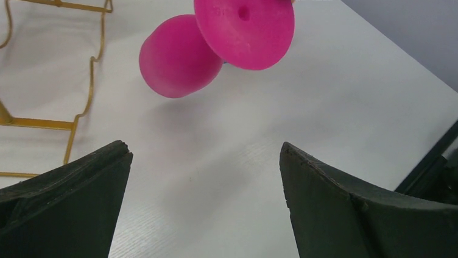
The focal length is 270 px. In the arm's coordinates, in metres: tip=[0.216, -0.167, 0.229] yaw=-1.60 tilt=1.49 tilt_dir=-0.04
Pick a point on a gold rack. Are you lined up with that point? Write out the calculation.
Gold rack: at (6, 120)
Spot straight below the gripper: (172, 228)
Offset right in the image ≈ -0.208 m
Offset up in the image ≈ 0.095 m
Image right, in the arm's axes = (cos(yaw), sin(yaw)) = (cos(-1.60), sin(-1.60)) = (-0.029, -1.000)
Image up, in the arm's axes = (-sin(yaw), cos(yaw)) = (1.000, -0.029)
Move = offset right × image right + offset up × image up = -0.208 × (-0.029, -1.000) + 0.095 × (1.000, -0.029) = (0.101, 0.205) m
New position = tip + move = (0.216, -0.167) + (0.101, 0.205) = (0.317, 0.038) m
Length of the move = √(0.101² + 0.205²) = 0.229 m
Lined up (within 0.02 m)? 0.229 ≥ 0.02, so no
